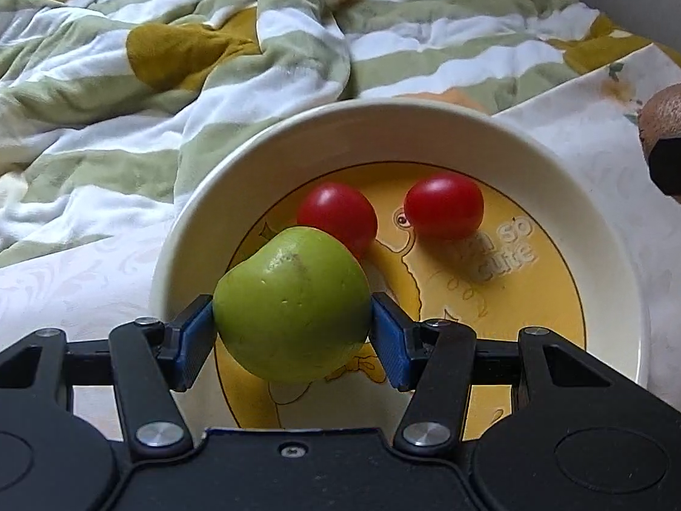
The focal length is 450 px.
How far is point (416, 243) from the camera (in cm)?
19.5
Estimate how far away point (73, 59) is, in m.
0.52
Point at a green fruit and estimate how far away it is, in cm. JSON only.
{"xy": [291, 304], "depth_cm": 12.3}
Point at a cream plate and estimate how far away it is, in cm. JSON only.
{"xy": [555, 223], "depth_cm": 18.5}
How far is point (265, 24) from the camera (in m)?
0.52
